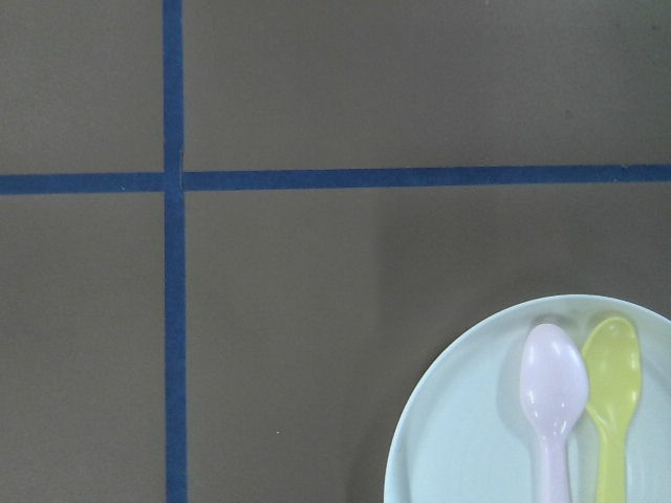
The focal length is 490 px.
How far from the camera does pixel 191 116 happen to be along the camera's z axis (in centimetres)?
24.4

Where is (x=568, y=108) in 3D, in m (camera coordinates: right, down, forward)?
(0.123, -0.077, 0.257)

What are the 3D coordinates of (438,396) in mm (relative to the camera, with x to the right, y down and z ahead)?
(50, 69, 237)

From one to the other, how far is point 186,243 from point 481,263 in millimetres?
149

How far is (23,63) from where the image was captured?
0.240m

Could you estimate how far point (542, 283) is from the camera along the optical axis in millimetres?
252

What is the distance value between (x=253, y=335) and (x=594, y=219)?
18.6 cm

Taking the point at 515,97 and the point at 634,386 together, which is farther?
the point at 515,97

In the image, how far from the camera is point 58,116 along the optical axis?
0.239 metres

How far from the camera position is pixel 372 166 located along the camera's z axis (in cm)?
24.9

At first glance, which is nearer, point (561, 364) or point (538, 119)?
point (561, 364)

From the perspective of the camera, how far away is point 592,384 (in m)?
0.235

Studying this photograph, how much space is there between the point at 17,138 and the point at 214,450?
0.589 ft

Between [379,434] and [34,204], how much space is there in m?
0.203

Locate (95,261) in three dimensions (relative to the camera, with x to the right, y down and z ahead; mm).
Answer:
(-116, 3, 237)

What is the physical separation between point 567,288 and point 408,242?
0.087 m

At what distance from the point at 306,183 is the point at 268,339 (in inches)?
3.14

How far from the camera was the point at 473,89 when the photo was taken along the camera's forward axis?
25.5cm

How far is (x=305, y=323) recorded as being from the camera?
24.2 cm

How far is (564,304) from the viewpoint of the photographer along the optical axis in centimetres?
23.7
